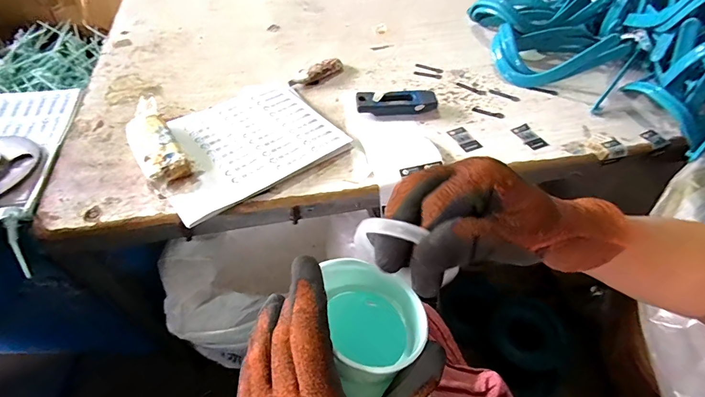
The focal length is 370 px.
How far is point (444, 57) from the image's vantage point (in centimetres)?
75.7

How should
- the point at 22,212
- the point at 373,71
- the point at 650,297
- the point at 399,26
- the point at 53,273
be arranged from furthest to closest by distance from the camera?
1. the point at 399,26
2. the point at 373,71
3. the point at 53,273
4. the point at 22,212
5. the point at 650,297

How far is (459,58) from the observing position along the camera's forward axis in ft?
2.488

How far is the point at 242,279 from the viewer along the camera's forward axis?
68.5 centimetres

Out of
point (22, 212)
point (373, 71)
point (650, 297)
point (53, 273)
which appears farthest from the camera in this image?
point (373, 71)

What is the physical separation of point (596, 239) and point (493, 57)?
1.883ft

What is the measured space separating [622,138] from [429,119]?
310mm

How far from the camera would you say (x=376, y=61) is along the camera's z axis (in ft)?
2.442

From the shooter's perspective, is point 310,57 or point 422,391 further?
point 310,57

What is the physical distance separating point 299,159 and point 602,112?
20.68 inches

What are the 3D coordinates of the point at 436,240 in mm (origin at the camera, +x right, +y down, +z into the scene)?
(42, 21, 184)

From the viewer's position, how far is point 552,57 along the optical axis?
2.514 ft

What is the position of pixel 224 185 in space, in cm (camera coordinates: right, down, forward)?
(-17.0, -1.7, 49.3)

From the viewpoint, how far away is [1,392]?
0.802 meters

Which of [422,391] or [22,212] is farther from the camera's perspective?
[22,212]

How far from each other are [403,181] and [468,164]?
0.038 metres

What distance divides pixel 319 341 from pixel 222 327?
434 mm

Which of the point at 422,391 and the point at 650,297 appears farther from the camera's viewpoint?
the point at 650,297

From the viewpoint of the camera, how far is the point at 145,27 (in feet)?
2.626

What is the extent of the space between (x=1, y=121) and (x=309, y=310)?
70.6 cm

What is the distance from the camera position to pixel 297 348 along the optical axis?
0.185 meters

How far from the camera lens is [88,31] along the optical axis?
3.707 ft

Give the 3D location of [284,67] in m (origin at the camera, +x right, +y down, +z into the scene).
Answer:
(-0.132, -0.255, 0.721)
